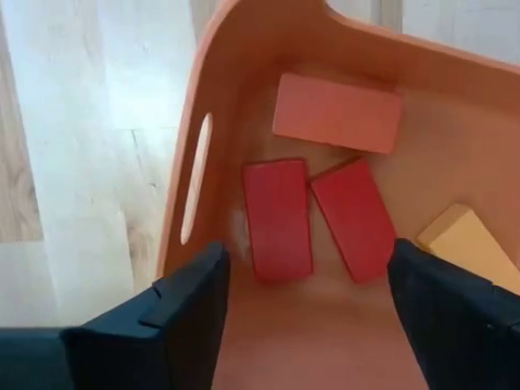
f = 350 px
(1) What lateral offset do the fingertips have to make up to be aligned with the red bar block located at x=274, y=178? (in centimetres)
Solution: left by 1.1 cm
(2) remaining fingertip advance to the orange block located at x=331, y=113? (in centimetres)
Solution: 7.9 cm
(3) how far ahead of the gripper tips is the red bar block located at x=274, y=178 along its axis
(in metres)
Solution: 0.075 m
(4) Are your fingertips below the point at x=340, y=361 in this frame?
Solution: no
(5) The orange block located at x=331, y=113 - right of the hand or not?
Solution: yes
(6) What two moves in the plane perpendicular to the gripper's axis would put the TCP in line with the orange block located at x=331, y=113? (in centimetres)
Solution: right by 1.7 cm, up by 3.5 cm
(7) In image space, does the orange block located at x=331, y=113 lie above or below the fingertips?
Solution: above
